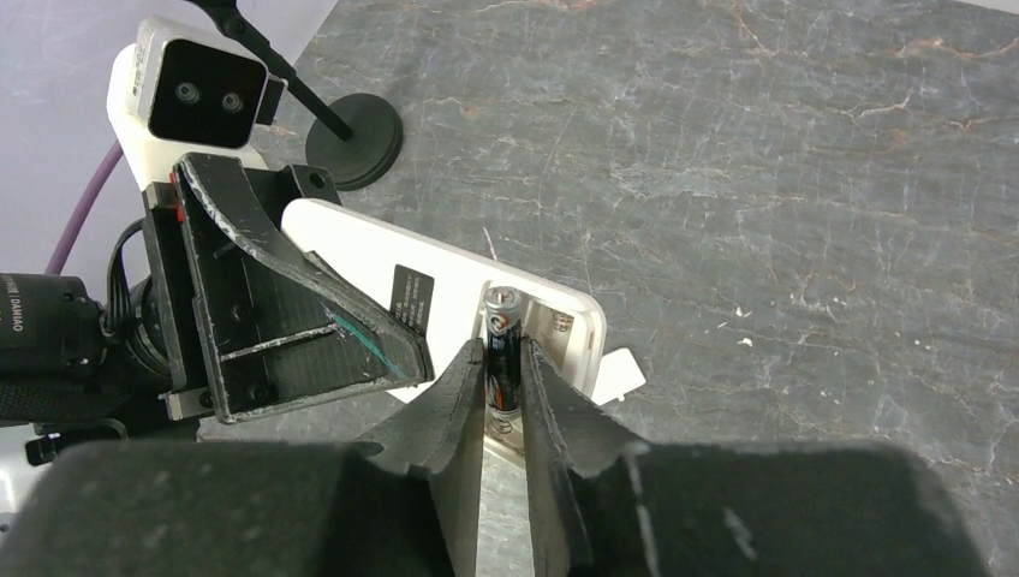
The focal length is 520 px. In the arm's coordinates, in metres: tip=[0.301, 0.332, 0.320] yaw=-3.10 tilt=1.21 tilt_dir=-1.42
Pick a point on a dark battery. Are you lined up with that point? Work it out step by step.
Dark battery: at (504, 299)
Going straight down, the gripper lands at: (606, 419)
Offset right in the picture ≈ 0.003 m
Offset up in the picture ≈ 0.011 m
Picture right, in the arm's axes = (cos(yaw), sin(yaw)) = (cos(-3.10), sin(-3.10)) = (-0.999, -0.042)
Picture up, in the arm's axes = (-sin(yaw), cos(yaw)) = (0.042, -0.999)
Move = offset right × picture right + offset up × picture up = 0.003 × (-0.999, -0.042) + 0.011 × (0.042, -0.999) = (-0.003, -0.011) m
Target = tip + move = (0.301, 0.332) + (-0.003, -0.011) = (0.298, 0.321) m
Distance to move = √((-0.003)² + (-0.011)²) = 0.011 m
Lined up (within 0.02 m)? 0.011 < 0.02, so yes
